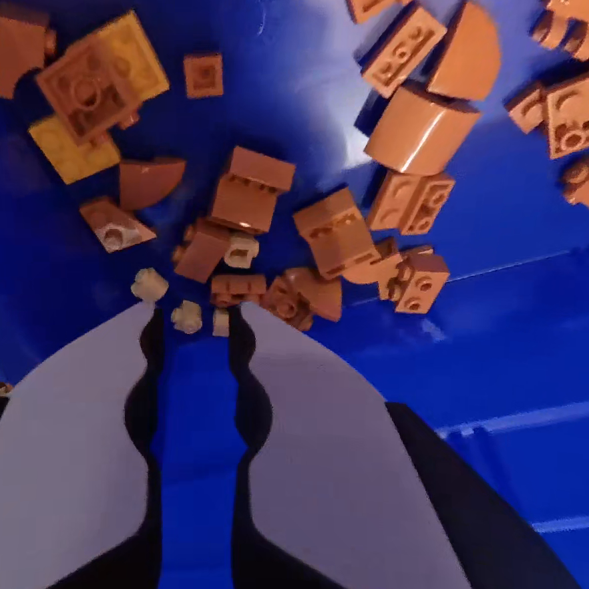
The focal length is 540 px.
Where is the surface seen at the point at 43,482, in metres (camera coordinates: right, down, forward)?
(-0.037, 0.027, 0.070)

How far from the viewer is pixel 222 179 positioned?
0.481 feet

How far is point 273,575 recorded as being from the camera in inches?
2.64

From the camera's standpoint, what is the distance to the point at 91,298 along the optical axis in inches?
5.89

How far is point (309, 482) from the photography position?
0.257ft

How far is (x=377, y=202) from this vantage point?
0.514 feet

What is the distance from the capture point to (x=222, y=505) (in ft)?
0.51

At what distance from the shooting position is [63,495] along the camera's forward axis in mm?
69

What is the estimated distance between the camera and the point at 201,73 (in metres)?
0.13

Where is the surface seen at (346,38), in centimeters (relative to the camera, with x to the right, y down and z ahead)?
(0.9, -5.7, 13.4)

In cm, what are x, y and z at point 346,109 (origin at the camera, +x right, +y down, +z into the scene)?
(1.0, -4.5, 14.6)

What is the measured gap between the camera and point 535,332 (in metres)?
0.18
